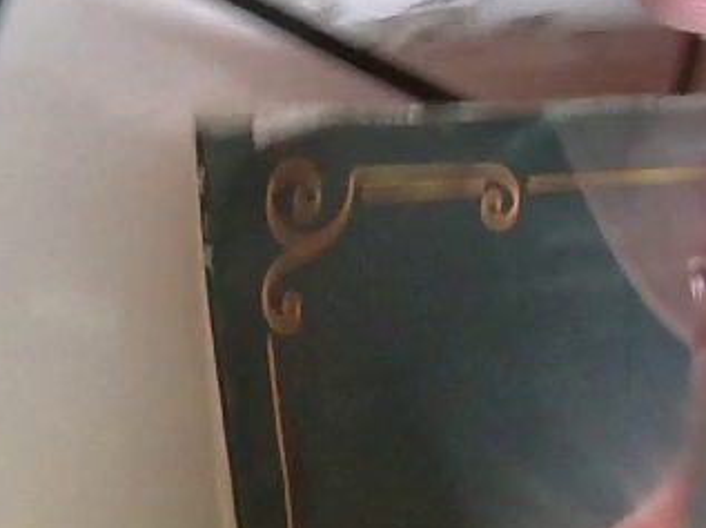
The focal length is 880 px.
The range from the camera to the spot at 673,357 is 11 centimeters.
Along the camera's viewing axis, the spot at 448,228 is 10 centimeters out.
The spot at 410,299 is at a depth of 10 centimeters.
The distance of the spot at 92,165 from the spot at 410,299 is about 4 centimeters.
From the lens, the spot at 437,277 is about 10 centimeters away.
